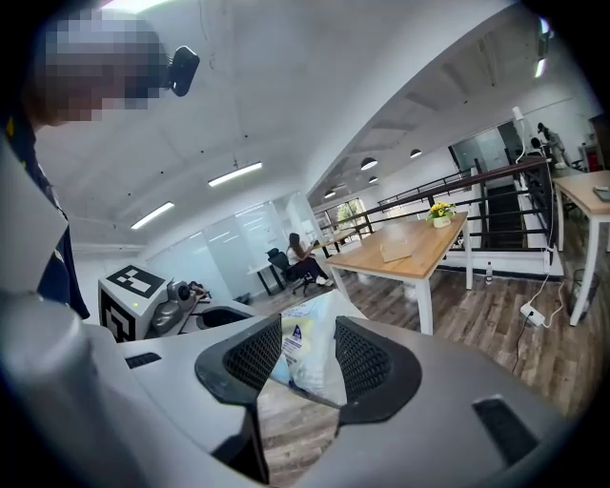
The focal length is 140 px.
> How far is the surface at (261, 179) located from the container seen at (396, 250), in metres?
They're about 3.95 meters apart.
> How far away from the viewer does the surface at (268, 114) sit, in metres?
About 2.29 meters from the camera.
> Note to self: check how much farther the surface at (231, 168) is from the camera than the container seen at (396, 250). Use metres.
I'd say 2.48 meters.
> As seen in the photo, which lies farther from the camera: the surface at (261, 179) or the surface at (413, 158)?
The surface at (413, 158), it's more distant.
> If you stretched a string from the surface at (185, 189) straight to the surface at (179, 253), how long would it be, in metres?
approx 1.73 meters
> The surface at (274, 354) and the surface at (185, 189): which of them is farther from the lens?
Probably the surface at (185, 189).
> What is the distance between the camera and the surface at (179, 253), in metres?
Looks like 3.21 meters.
